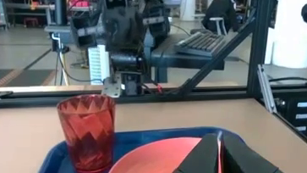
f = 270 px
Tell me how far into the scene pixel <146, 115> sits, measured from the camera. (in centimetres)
Roughly 79.2cm from the viewpoint.
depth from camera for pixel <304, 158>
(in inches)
Depth: 21.3in.
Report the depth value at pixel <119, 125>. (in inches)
Roughly 28.9in from the viewpoint.
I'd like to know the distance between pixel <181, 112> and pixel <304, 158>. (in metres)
0.372m
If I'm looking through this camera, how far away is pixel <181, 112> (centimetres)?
81.6cm.
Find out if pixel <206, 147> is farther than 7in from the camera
no
